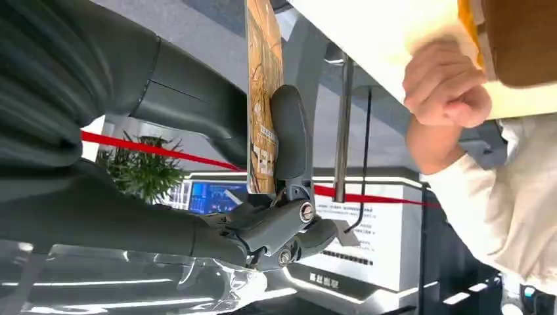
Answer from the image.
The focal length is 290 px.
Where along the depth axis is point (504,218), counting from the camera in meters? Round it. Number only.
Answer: 0.55
